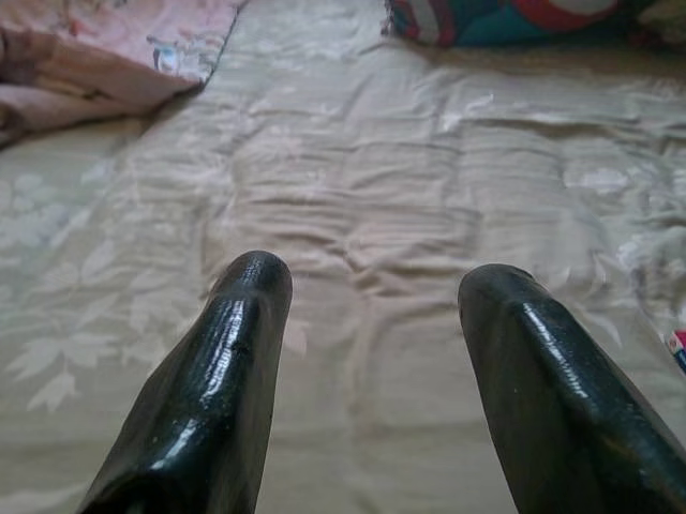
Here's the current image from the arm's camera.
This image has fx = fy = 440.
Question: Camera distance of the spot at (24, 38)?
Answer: Approx. 53.7 centimetres.

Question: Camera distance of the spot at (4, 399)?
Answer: Approx. 30.9 centimetres.

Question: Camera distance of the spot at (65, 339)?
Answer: Approx. 34.5 centimetres.

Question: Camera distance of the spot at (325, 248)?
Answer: Approx. 43.6 centimetres.

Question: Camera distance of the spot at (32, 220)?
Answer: Approx. 44.2 centimetres.

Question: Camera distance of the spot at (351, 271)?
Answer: Approx. 41.5 centimetres.

